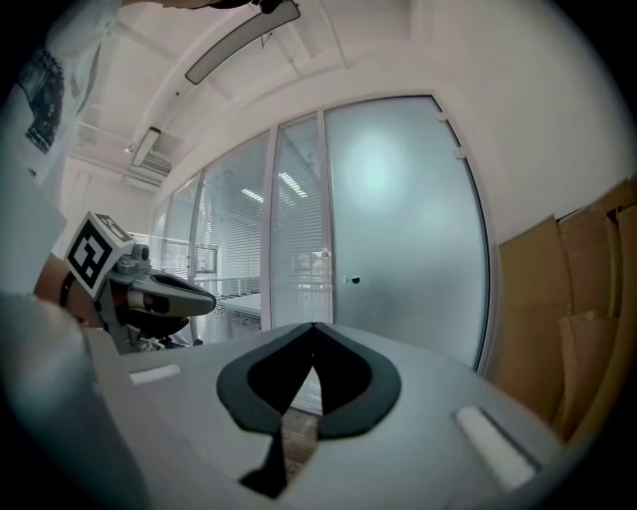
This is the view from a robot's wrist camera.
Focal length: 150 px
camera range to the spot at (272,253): 36.8 in
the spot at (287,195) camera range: 36.8 in
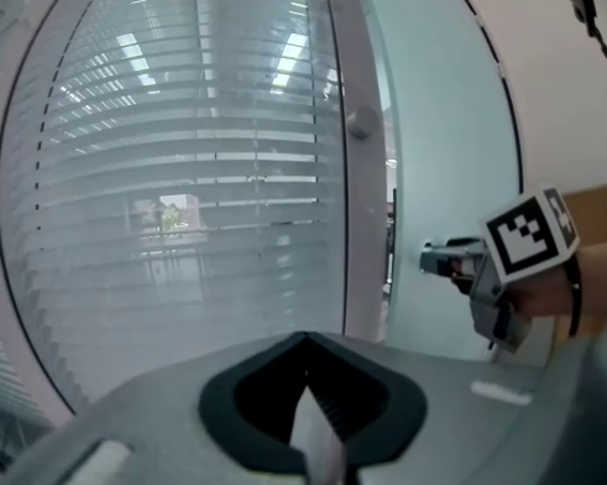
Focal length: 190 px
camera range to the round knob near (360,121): 6.0 in
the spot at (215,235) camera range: 5.9 in
